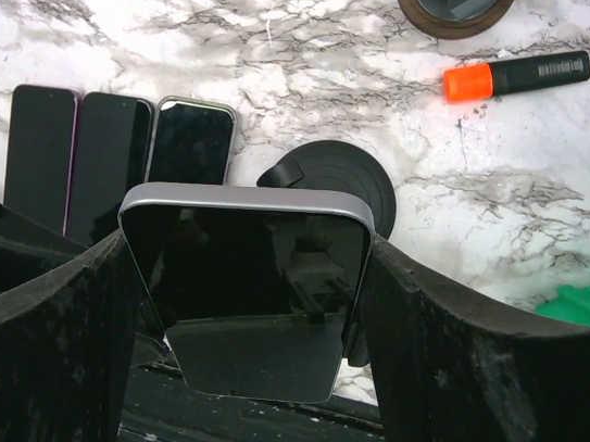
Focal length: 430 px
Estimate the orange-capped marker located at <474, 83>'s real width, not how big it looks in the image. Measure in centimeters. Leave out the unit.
2.6
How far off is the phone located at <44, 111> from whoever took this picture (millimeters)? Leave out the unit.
398
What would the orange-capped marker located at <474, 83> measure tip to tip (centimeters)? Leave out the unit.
10.7
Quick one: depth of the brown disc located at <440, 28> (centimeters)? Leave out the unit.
34.3
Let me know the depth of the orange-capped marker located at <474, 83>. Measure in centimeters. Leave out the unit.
33.0
